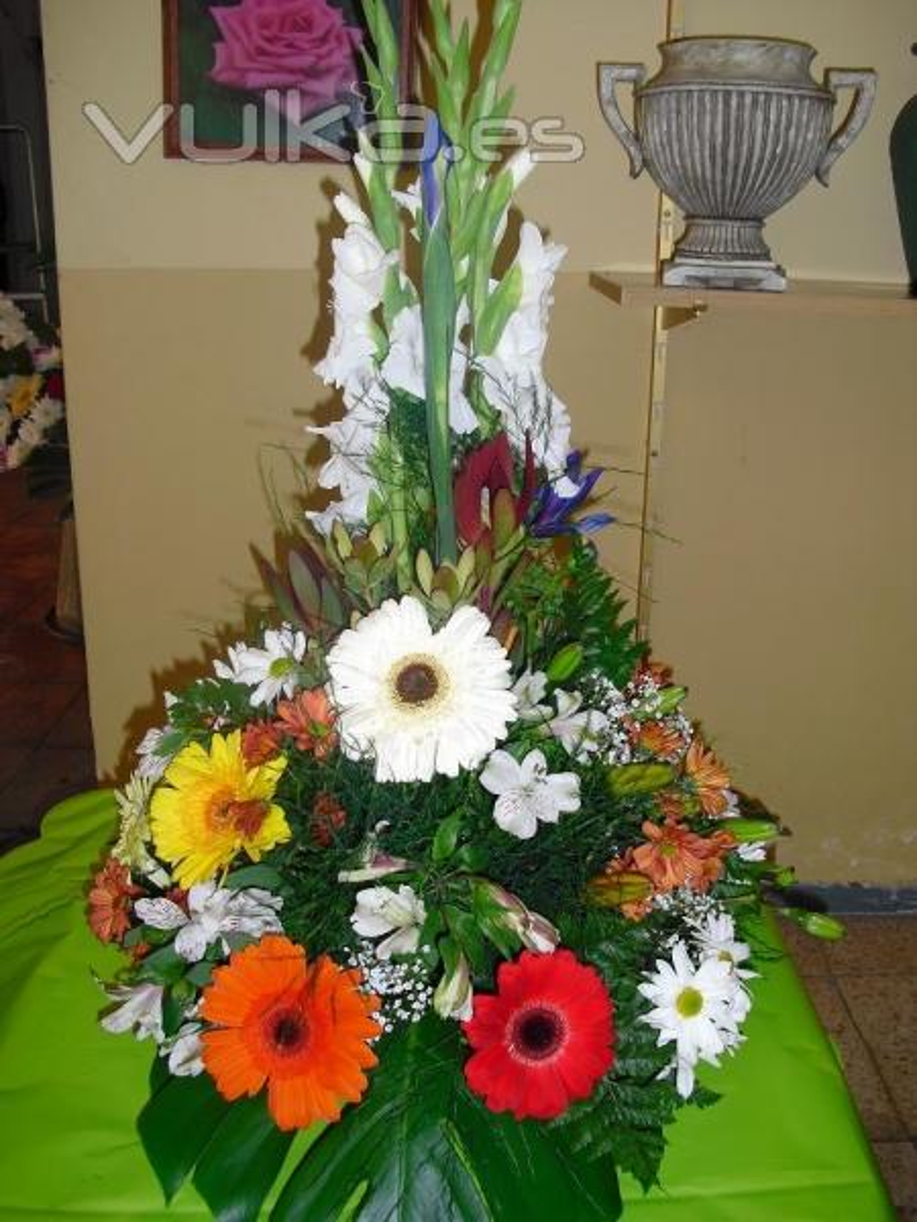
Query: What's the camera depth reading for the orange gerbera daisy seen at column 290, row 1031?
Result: The orange gerbera daisy seen at column 290, row 1031 is at a depth of 4 feet.
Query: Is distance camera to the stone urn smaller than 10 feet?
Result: yes
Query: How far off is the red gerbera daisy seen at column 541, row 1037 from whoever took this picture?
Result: The red gerbera daisy seen at column 541, row 1037 lies at roughly 4 feet from the camera.
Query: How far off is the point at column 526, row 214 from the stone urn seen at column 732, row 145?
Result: The estimated distance from the point at column 526, row 214 to the stone urn seen at column 732, row 145 is 1 foot.
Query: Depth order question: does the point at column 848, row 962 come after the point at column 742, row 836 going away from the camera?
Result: yes
